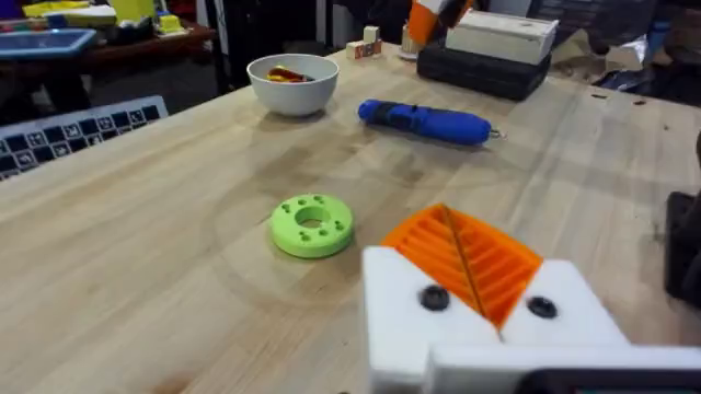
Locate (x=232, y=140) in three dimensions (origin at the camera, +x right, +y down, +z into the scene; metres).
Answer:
(-0.173, -0.092, 0.604)

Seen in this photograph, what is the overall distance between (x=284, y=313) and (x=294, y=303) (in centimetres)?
1.3

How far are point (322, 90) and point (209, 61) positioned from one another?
137.04 inches

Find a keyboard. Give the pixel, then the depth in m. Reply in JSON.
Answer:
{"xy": [66, 131], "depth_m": 1.263}

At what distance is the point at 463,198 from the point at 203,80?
326.2 centimetres

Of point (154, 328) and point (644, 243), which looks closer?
point (154, 328)

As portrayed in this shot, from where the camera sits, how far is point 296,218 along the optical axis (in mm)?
433

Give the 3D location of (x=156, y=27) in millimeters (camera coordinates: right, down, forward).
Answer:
(-705, -638, 1469)

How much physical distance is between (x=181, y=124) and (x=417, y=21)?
41.6 cm

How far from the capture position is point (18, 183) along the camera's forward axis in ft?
1.641

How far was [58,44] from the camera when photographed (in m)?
1.210

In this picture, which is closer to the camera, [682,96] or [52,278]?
[52,278]

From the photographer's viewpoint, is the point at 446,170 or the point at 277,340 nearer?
the point at 277,340

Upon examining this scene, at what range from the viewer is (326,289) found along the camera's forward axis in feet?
1.226

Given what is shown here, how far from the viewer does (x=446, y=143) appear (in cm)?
61.6

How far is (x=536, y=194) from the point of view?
1.684ft

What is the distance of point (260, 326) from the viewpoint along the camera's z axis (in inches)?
13.36

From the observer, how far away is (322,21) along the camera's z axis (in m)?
2.891
